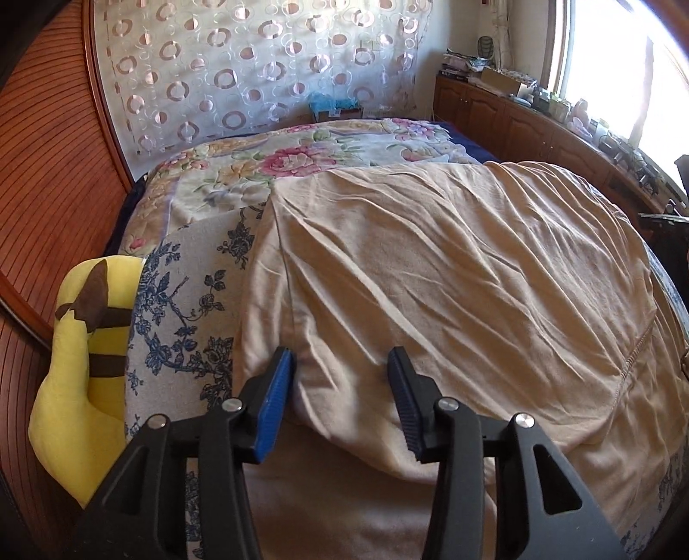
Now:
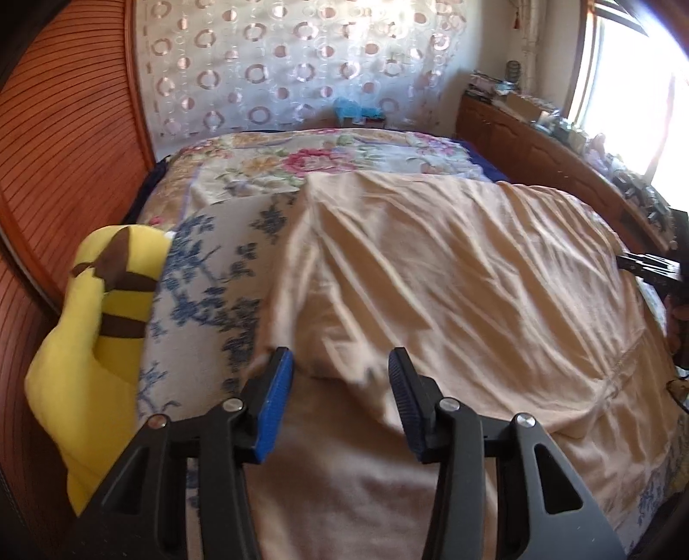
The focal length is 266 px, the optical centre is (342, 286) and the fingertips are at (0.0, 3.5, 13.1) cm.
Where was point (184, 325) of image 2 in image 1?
[159, 374]
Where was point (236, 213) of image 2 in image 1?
[202, 237]
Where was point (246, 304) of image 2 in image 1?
[218, 344]
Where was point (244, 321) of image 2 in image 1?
[218, 365]
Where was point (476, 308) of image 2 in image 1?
[478, 319]
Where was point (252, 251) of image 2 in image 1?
[221, 280]
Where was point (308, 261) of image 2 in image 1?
[279, 290]
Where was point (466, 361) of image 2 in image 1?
[469, 384]
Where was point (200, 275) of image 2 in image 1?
[170, 313]
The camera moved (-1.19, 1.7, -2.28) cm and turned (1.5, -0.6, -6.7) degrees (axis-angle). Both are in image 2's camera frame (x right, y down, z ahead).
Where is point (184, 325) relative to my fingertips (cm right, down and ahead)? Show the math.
Same point in image 1: (159, 374)
Lens distortion: too large to triangulate
Depth by eye ≈ 14.3 cm
Right of the camera ≈ -9.9 cm
Down from the camera ≈ 2.4 cm
From the fingertips = (right, down, depth) − fingertips = (-9.9, 2.4, 14.3) − (0.0, 3.5, 13.1) = (-9.9, -1.1, 1.2) cm
Between the fingers? no
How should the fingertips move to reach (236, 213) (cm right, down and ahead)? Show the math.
Same point in image 1: (202, 237)
Lens distortion: too large to triangulate
Depth by eye ≈ 21.5 cm
Right of the camera ≈ -9.4 cm
Down from the camera ≈ -6.4 cm
From the fingertips = (right, down, depth) − fingertips = (-9.4, -6.4, 21.5) − (0.0, 3.5, 13.1) = (-9.4, -9.9, 8.4) cm
Between the fingers? no
